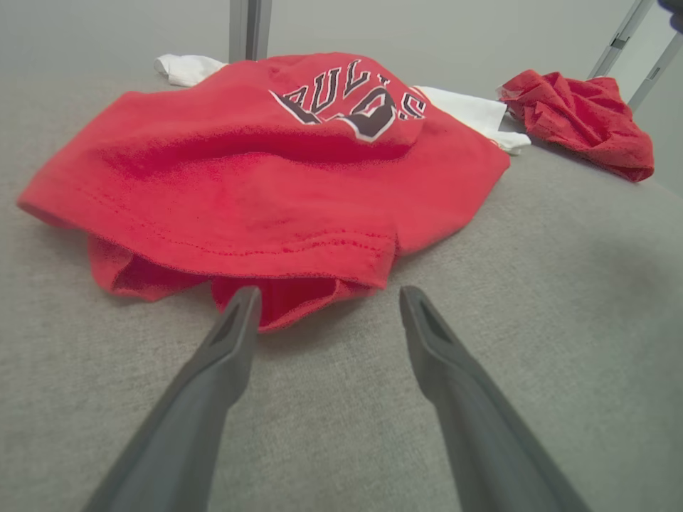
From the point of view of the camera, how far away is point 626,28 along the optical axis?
856 millimetres

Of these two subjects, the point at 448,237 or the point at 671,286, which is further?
the point at 671,286

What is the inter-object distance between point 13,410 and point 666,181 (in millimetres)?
1240

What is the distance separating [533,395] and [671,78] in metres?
1.11

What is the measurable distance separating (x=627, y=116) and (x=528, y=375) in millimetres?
404

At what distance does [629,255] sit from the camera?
281 mm

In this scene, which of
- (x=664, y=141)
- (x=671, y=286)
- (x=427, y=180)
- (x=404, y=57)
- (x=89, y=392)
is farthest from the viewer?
(x=664, y=141)

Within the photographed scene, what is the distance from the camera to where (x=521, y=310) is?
19.7 centimetres

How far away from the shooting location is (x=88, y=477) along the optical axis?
3.92 inches

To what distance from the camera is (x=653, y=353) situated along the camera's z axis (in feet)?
0.70

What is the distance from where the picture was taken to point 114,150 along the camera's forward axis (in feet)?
0.44

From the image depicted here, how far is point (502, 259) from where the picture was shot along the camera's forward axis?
0.22m

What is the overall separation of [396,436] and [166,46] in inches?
23.95

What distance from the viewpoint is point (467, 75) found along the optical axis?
31.09 inches

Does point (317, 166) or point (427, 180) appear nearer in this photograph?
point (317, 166)

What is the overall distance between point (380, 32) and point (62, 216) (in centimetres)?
68.6

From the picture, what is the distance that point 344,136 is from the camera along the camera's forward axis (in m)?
0.19

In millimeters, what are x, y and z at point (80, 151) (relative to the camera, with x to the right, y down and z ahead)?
(-101, -40, 130)

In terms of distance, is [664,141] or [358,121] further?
[664,141]

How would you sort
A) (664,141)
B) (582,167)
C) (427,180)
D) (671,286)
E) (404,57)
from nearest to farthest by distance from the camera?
(427,180)
(671,286)
(582,167)
(404,57)
(664,141)

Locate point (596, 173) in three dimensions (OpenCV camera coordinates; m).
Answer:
(0.277, -0.089, 0.379)

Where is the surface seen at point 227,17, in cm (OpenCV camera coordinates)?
(-17.6, -36.8, 52.1)

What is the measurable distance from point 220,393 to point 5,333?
0.10 meters
